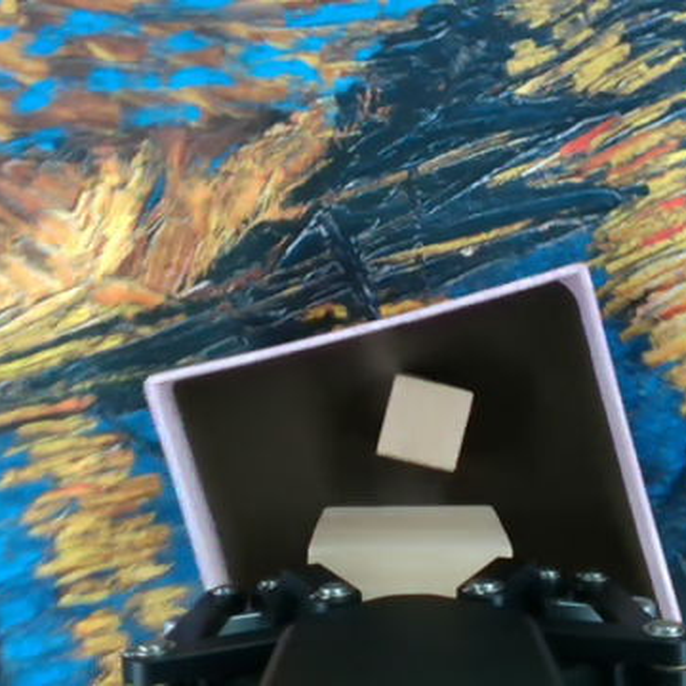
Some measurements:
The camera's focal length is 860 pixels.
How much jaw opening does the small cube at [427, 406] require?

Roughly 29mm.

